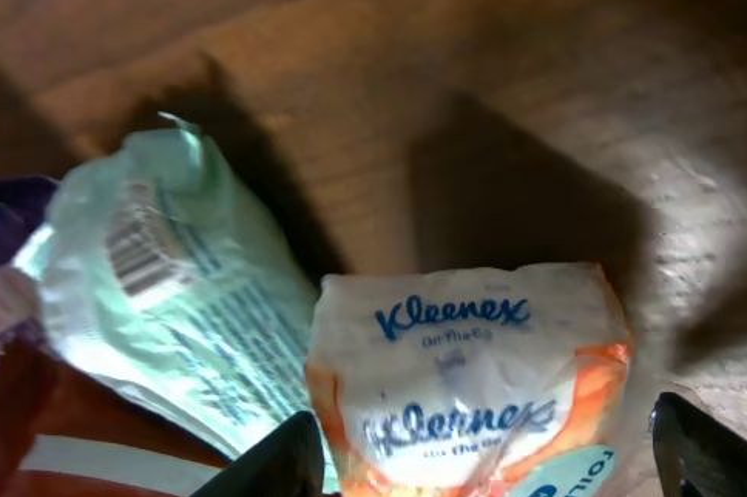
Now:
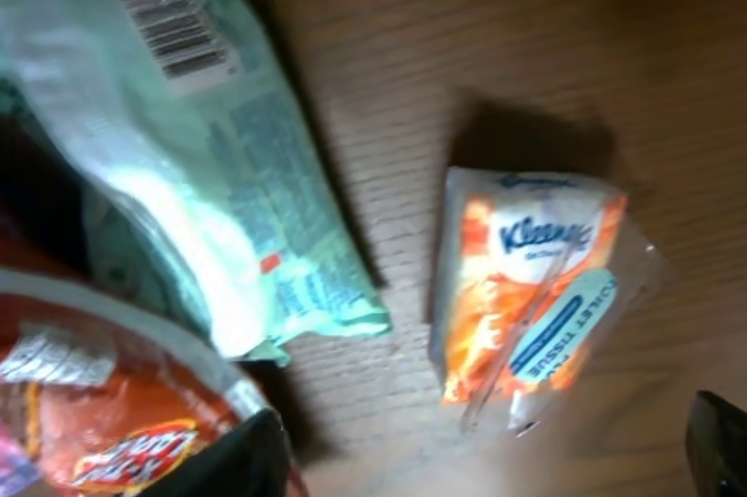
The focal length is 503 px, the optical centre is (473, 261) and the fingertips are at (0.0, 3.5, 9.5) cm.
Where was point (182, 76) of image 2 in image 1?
[139, 293]
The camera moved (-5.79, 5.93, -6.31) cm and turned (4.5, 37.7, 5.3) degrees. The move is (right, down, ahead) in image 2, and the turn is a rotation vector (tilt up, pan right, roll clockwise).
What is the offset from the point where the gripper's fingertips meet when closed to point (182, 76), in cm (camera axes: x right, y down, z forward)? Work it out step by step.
Match in image 1: (139, 293)
Lens distortion: small
With the camera's turn undone = (139, 293) rotated by (-4.5, -37.7, -5.3) degrees = (-1019, 534)
Parallax in x = -1019 − 182 = -1201 px
Pixels from centre = -1019 − 473 = -1492 px
Depth = (focal length × move right − pixels from centre × move ahead) ÷ parallax = (503 × (-5.79) − (-1492) × (-6.31)) ÷ (-1201) = (-2912.37 − 9414.52) ÷ (-1201) = -12326.89 ÷ (-1201) = 10.3 cm
Right of the camera = (x − centre x) × depth ÷ focal length = (182 − 473) × 10.3 ÷ 503 = -6.0 cm
Down from the camera = (y − centre y) × depth ÷ focal length = (76 − 261) × 10.3 ÷ 503 = -3.8 cm
From the fingertips = (right, down, depth) − fingertips = (-6.0, -3.8, 10.3) − (0.0, 3.5, 9.5) = (-6.0, -7.3, 0.8) cm
Between the fingers? no
